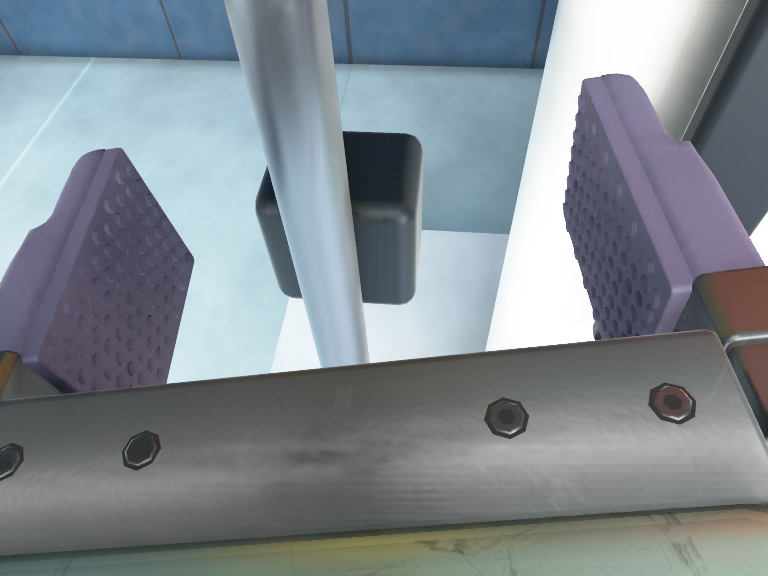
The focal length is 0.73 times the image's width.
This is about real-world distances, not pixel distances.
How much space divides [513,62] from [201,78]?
62.3cm

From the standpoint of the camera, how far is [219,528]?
6.0 cm

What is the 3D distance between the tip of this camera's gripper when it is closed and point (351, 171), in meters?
0.045

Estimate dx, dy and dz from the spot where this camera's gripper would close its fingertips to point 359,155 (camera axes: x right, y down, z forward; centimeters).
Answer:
(-0.2, -1.7, 4.7)

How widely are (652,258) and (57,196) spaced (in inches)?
41.29

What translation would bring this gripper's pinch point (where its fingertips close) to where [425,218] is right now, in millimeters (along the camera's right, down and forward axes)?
(71, -84, 749)

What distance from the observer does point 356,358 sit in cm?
19.3

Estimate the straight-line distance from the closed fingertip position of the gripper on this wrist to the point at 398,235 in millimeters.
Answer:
42

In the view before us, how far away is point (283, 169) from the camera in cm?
12.4

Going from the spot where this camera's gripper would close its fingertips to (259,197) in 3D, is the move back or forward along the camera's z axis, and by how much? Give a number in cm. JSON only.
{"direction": "forward", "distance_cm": 4.0}

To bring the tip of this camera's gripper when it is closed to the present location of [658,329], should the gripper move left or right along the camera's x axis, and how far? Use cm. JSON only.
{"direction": "right", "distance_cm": 4.8}

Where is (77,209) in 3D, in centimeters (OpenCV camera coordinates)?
(-5.8, -1.5, 10.7)

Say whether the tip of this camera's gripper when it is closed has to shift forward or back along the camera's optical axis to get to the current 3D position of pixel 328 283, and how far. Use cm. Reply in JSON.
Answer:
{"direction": "forward", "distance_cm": 2.7}

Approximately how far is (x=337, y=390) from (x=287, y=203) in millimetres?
75

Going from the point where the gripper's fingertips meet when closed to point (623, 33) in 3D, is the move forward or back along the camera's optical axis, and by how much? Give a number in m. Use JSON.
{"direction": "forward", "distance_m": 0.052}

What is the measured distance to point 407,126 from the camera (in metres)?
1.016

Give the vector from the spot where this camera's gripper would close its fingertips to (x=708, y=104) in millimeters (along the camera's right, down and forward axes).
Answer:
(95, -26, 25)

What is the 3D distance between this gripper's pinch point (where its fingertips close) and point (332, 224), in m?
0.015

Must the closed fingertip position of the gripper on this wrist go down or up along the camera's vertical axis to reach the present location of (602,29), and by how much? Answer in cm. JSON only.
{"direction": "up", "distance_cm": 6.1}

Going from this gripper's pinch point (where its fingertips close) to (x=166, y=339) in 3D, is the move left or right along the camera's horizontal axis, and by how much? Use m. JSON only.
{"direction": "left", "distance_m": 0.044}
